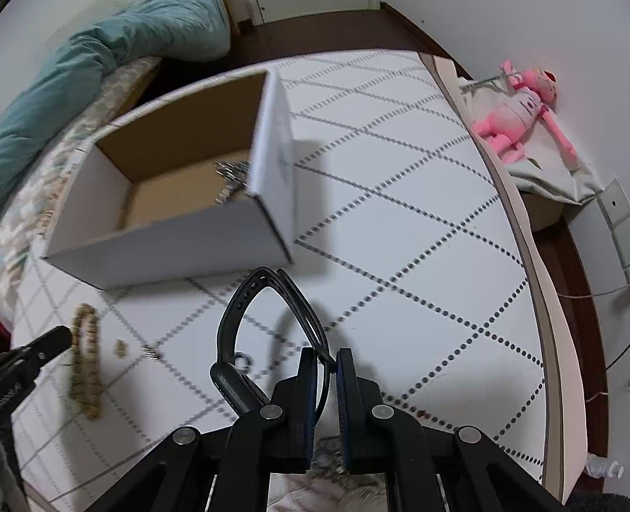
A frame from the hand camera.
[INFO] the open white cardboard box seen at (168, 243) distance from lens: 0.136 metres
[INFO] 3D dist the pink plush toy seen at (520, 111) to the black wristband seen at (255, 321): 0.694 metres
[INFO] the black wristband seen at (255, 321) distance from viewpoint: 0.162 metres
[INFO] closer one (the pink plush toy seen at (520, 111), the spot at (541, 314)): the spot at (541, 314)
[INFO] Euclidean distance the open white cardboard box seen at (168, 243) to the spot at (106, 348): 0.120 metres
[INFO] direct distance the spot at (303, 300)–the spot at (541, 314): 0.154 metres
